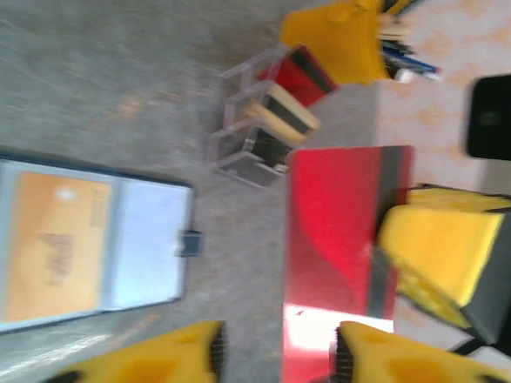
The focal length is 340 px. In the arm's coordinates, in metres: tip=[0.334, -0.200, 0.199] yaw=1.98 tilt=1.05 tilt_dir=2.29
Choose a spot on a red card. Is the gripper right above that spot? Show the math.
Red card: at (339, 226)
Going straight down, the gripper lands at: (7, 247)
Offset right in the image ≈ 0.030 m
Offset up in the image ≈ 0.025 m
Image right, in the arm's axes = (cos(yaw), sin(yaw)) = (cos(1.98), sin(1.98)) = (-0.398, 0.917)
Image up, in the arm's axes = (-sin(yaw), cos(yaw)) = (-0.917, -0.398)
Move = offset right × image right + offset up × image up = 0.030 × (-0.398, 0.917) + 0.025 × (-0.917, -0.398) = (-0.035, 0.018) m
Goal = tip + move = (0.334, -0.200) + (-0.035, 0.018) = (0.299, -0.182) m
Distance to move = √((-0.035)² + 0.018²) = 0.039 m
Lined up (within 0.02 m)? 0.039 ≥ 0.02, so no
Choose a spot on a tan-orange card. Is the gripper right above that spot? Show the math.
Tan-orange card: at (57, 248)
Going straight down, the gripper lands at: (7, 247)
Offset right in the image ≈ 0.025 m
Offset up in the image ≈ -0.006 m
Image right, in the arm's axes = (cos(yaw), sin(yaw)) = (cos(1.98), sin(1.98)) = (-0.398, 0.917)
Image up, in the arm's axes = (-sin(yaw), cos(yaw)) = (-0.917, -0.398)
Move = offset right × image right + offset up × image up = 0.025 × (-0.398, 0.917) + (-0.006) × (-0.917, -0.398) = (-0.004, 0.025) m
Goal = tip + move = (0.334, -0.200) + (-0.004, 0.025) = (0.330, -0.175) m
Distance to move = √((-0.004)² + 0.025²) = 0.025 m
Lined up (within 0.02 m)? 0.025 ≥ 0.02, so no
